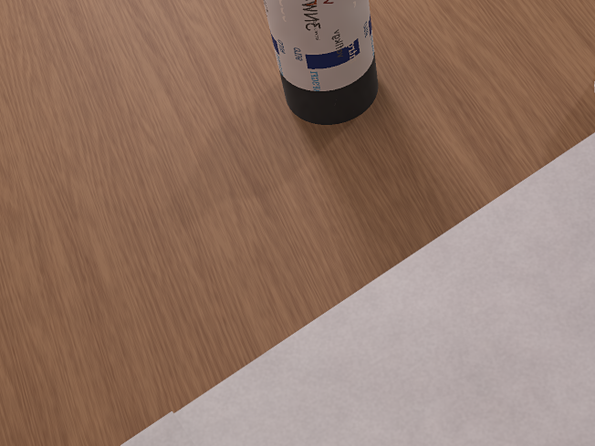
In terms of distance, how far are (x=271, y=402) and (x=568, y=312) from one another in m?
0.065

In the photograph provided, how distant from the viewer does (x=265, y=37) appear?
2.943 ft

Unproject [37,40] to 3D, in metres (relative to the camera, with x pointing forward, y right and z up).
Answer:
(0.936, -0.232, 0.163)

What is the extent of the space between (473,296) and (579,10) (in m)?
0.692

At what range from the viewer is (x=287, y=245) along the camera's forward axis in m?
0.771

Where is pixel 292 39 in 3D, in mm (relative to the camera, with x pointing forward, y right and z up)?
(761, -4, 133)

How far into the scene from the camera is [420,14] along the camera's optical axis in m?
0.887

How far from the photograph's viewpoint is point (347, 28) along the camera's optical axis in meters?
0.755

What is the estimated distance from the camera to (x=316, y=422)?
8.45 inches

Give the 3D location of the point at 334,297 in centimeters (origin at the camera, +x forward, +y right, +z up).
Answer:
(74.1, 2.6, -5.3)

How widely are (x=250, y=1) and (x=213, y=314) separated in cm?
31.6

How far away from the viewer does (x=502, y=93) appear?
825mm

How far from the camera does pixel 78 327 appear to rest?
2.481 feet

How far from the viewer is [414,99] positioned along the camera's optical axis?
834 millimetres

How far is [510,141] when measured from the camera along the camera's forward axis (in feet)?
2.615
